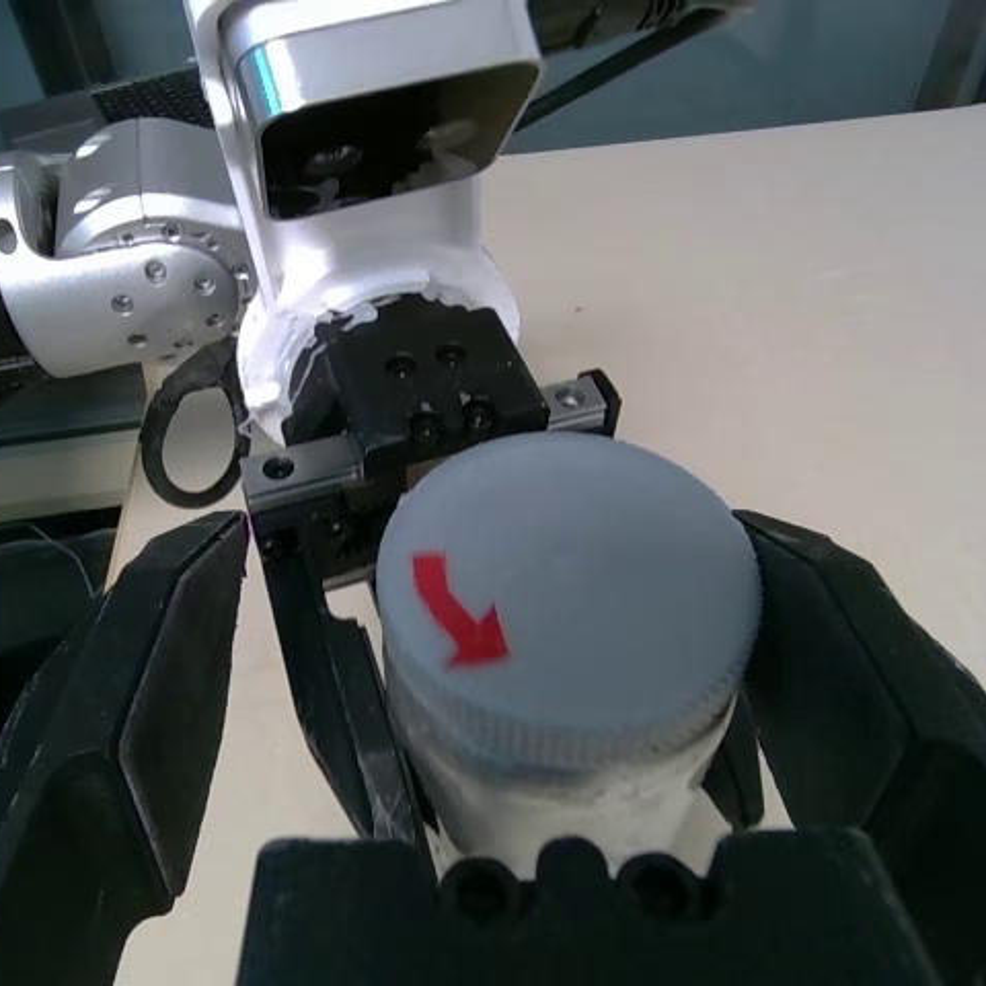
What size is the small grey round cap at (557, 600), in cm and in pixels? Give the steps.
True size ≈ 5.0 cm
Endpoints: (378, 600), (761, 600)
Size in the image = 761 − 378 = 383 px
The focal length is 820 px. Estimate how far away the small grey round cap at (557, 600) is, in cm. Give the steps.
Depth = focal length × true size ÷ size in the image = 820 × 5.0 ÷ 383 = 10.7 cm
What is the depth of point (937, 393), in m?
0.399
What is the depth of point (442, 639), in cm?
10.5
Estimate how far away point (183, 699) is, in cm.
9.2
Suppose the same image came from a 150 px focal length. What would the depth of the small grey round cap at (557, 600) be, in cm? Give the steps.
Depth = focal length × true size ÷ size in the image = 150 × 5.0 ÷ 383 = 2.0 cm
